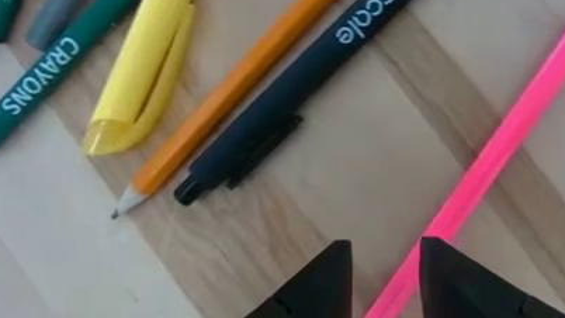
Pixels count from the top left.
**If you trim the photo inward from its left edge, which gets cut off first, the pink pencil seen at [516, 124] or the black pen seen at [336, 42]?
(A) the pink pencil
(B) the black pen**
(B) the black pen

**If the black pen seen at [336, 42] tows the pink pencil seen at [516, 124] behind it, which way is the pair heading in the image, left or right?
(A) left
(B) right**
(A) left

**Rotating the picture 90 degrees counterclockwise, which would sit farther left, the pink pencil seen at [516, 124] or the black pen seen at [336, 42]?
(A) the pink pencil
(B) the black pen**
(B) the black pen

